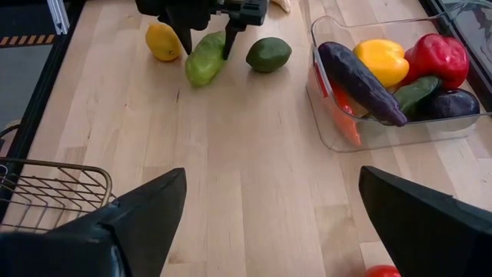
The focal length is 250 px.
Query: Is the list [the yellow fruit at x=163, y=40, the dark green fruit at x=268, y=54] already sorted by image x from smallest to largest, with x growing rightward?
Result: yes
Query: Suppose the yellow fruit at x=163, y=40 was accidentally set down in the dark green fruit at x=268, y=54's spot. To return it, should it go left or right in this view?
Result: left
